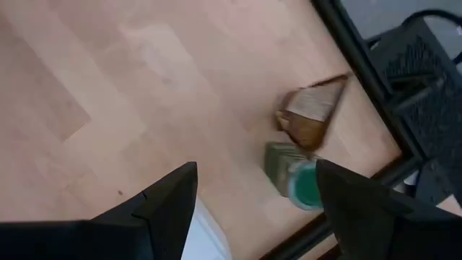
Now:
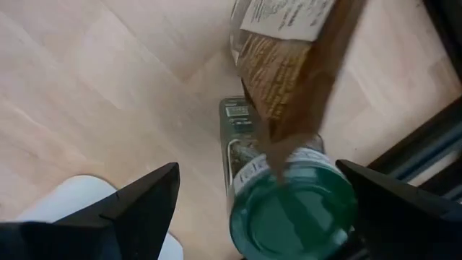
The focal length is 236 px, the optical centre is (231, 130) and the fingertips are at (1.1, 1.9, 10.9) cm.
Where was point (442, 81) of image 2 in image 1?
[388, 145]
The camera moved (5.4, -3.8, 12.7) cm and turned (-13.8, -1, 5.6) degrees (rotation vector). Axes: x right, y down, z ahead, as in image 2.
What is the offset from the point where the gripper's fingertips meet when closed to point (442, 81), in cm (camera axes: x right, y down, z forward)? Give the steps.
In image 1: (388, 145)
Lens distortion: small
With the camera's turn undone = (388, 145) rotated by (13.8, 1, -5.6) degrees = (395, 71)
Disparity in x = 395 - 442 = -47 px
Pixels from centre = 395 - 231 = 164 px
Depth = (focal length * move right - pixels from centre * move ahead) / disparity = (236 * 5.4 - 164 * 12.7) / (-47) = (1274.4 - 2082.8) / (-47) = -808.4 / (-47) = 17.2 cm
Right of the camera ~ 15.6 cm
Down from the camera ~ -3.7 cm
Offset = (right, down, depth) - fingertips = (15.6, -3.7, 17.2) - (1.1, 1.9, 10.9) = (14.5, -5.6, 6.3) cm
Between the fingers? no
